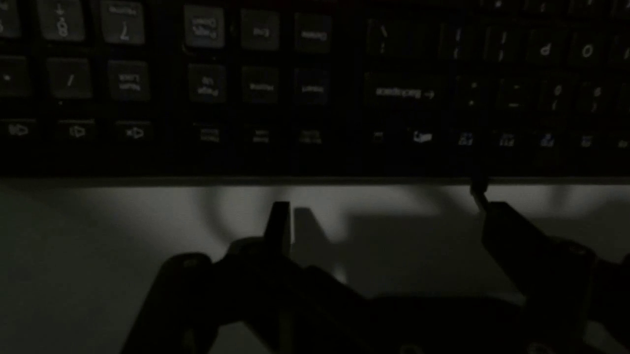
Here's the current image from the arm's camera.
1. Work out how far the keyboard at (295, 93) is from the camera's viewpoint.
0.136 metres
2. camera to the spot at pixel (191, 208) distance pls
0.168 metres
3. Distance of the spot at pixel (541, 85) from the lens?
0.149 metres
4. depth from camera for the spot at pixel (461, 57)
0.141 metres
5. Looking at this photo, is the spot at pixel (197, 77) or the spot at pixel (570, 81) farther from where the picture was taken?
the spot at pixel (570, 81)
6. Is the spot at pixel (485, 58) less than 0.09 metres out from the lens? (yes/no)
no
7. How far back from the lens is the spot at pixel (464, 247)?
0.196 metres
